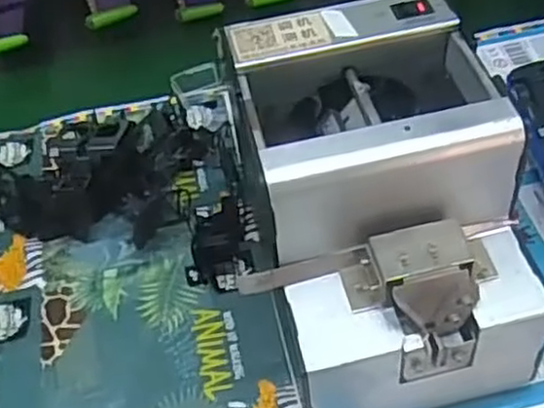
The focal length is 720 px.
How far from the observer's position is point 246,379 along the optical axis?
413 mm

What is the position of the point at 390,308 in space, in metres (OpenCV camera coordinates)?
(0.056, 0.049, 0.339)

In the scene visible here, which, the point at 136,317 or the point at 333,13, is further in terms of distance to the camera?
the point at 136,317

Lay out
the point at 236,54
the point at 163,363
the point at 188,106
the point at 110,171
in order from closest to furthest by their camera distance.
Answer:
1. the point at 236,54
2. the point at 163,363
3. the point at 110,171
4. the point at 188,106

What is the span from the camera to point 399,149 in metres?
0.322

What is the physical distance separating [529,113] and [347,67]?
6.42 inches

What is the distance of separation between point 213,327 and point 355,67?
0.577 feet

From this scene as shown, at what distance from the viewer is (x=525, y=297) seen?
338 millimetres

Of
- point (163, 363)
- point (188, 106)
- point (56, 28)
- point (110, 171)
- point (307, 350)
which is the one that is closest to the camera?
point (307, 350)

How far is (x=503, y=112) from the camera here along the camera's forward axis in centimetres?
32.6

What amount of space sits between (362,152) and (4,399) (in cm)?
25.5

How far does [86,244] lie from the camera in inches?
19.13

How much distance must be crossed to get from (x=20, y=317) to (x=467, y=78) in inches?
11.93

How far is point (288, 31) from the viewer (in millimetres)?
376

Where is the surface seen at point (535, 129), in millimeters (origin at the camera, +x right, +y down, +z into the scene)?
(174, -49, 466)

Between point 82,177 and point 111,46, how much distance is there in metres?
0.269

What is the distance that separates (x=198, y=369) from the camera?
419 millimetres

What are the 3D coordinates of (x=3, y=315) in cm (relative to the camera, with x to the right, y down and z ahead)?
(-16.6, 6.9, 45.6)

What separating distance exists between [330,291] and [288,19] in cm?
14.6

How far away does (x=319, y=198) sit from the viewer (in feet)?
1.179

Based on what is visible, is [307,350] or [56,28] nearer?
[307,350]

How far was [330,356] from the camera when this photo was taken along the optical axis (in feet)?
1.083

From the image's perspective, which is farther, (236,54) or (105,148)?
(105,148)
